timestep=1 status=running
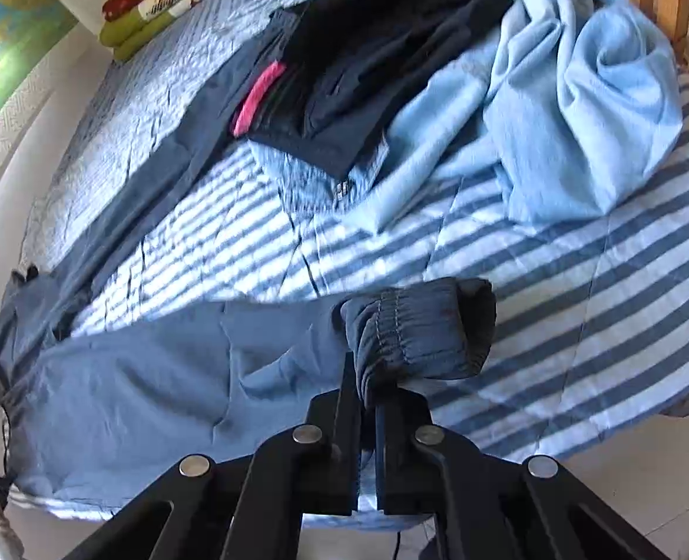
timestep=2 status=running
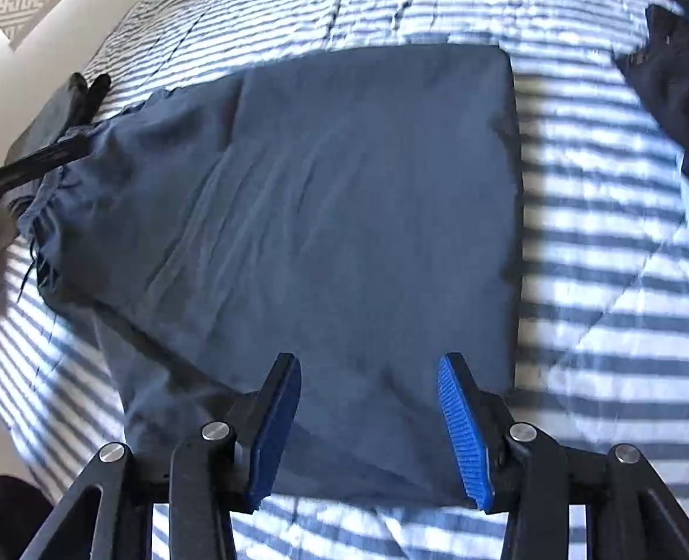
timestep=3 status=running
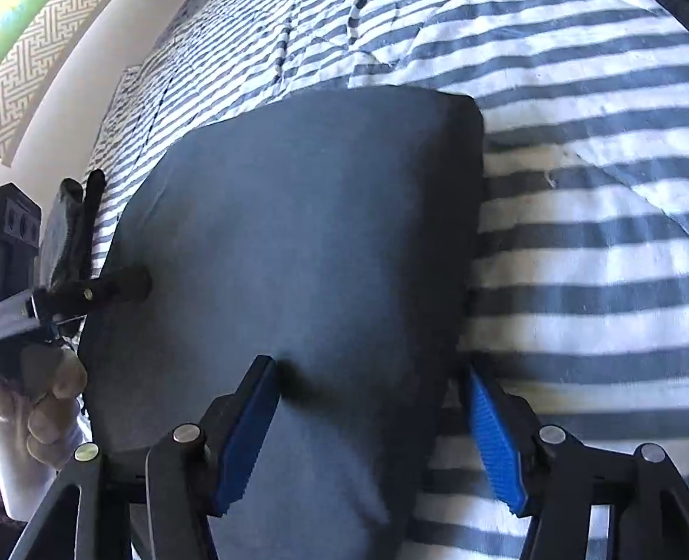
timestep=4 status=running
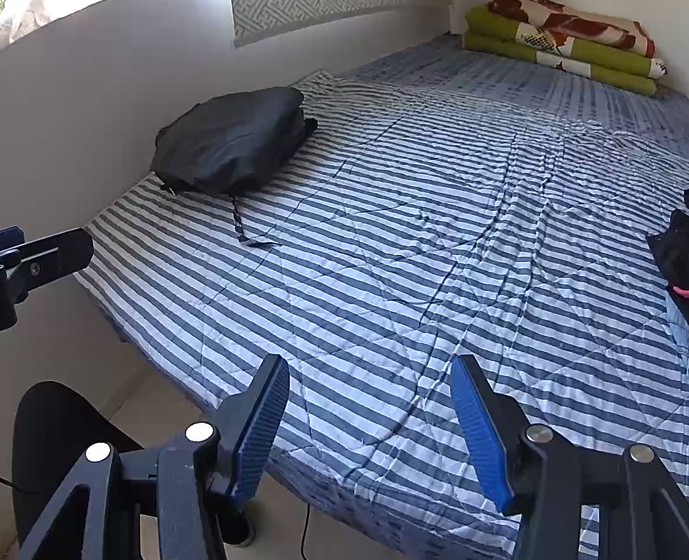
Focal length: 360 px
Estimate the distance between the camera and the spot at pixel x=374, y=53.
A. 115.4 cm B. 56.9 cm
A

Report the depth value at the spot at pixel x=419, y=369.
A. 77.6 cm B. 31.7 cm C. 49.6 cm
B

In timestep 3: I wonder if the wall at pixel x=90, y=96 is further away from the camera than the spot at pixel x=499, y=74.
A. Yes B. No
A

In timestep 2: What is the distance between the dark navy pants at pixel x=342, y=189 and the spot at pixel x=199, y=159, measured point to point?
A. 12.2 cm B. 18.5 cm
A

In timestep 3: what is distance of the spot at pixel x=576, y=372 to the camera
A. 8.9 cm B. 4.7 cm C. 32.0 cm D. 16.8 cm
A

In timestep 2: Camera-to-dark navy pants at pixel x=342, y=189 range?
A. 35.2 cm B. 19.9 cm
B

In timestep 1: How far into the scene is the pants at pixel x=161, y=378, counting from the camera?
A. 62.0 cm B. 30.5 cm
B

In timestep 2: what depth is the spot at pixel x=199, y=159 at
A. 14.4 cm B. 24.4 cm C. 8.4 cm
B

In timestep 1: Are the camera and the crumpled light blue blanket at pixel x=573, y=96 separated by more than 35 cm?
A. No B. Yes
A

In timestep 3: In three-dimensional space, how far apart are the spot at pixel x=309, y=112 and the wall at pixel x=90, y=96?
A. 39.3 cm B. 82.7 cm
B

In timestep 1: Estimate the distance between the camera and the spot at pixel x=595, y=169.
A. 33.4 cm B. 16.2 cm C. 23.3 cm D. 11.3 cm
B

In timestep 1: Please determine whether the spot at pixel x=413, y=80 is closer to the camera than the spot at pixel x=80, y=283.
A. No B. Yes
B

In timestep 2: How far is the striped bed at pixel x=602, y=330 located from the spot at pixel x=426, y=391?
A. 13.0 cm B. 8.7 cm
B

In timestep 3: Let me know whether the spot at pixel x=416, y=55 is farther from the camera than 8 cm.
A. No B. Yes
B

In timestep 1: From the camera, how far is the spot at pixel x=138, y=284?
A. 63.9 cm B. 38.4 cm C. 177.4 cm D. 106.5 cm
B

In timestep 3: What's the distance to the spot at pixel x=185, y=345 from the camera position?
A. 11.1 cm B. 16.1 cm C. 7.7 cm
B

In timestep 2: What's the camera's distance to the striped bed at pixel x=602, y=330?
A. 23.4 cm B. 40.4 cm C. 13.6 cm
C

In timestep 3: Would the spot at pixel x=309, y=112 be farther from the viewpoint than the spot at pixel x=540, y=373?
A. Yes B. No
A

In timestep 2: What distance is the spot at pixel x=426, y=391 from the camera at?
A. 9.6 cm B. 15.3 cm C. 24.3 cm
B

